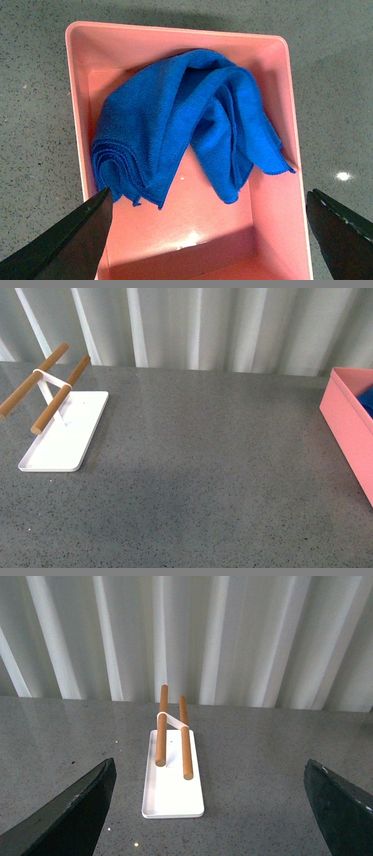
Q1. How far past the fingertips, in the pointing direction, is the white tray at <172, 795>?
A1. 22.1 cm

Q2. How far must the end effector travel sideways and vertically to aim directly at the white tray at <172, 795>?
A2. left 3.5 cm, down 26.0 cm

